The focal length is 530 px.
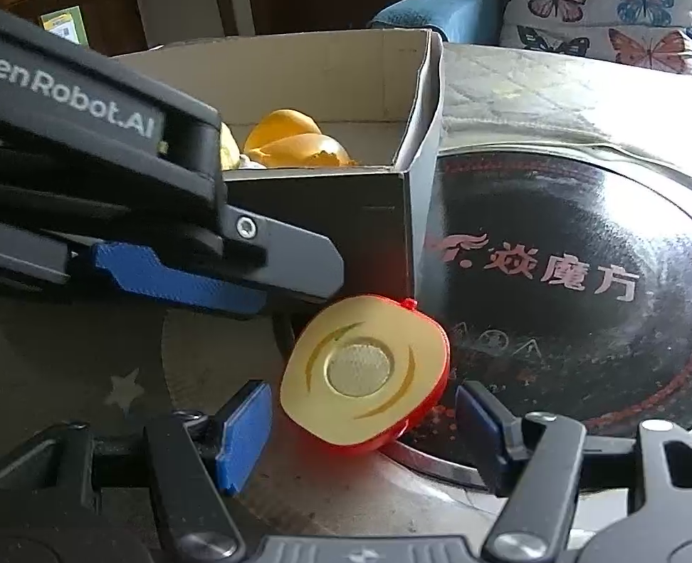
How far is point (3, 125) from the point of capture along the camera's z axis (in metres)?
0.063

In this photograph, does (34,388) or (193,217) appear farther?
(34,388)

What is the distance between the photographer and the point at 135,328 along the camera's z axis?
0.771 ft

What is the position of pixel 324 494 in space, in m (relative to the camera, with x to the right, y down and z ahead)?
(-0.007, 0.070, 0.166)

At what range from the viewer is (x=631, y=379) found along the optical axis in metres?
0.185

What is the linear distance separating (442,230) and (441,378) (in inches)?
4.93

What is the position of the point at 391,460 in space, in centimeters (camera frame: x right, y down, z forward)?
(1.5, 6.1, 17.3)

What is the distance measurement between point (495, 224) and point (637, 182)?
10.8 cm

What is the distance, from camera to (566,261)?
244 millimetres

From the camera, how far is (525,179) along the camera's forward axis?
11.97 inches

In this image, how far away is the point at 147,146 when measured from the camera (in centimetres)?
8.2

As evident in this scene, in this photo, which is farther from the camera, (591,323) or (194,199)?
(591,323)

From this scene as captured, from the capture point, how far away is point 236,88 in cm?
36.2

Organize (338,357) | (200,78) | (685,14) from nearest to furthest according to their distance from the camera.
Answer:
(338,357) → (200,78) → (685,14)

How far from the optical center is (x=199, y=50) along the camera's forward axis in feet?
1.135

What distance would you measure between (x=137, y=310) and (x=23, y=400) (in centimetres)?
7.3

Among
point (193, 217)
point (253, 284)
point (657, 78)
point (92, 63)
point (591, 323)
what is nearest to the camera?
point (92, 63)

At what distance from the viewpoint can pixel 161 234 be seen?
108mm

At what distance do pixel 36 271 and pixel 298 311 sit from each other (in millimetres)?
117

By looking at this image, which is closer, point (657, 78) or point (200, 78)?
point (200, 78)

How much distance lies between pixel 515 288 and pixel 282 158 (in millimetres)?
122

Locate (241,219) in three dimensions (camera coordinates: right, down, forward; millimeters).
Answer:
(-24, -14, 122)

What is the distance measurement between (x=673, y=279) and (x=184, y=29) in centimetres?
281.0
